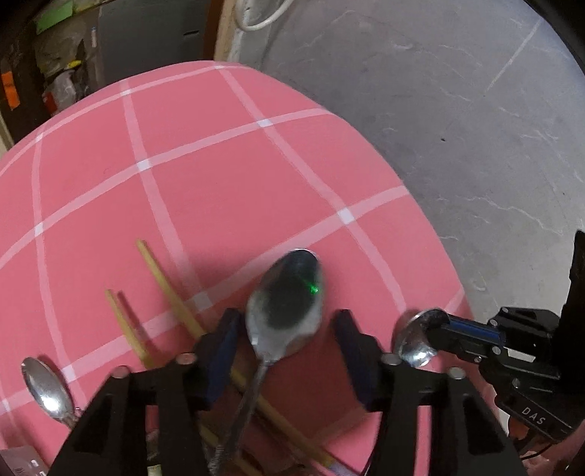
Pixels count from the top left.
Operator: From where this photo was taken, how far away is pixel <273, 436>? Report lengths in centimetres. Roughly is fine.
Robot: approximately 9 cm
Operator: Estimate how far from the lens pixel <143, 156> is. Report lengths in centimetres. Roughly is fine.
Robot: approximately 14 cm
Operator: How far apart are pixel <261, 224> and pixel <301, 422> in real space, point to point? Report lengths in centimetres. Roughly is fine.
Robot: approximately 12 cm
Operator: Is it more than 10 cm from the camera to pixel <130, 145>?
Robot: yes
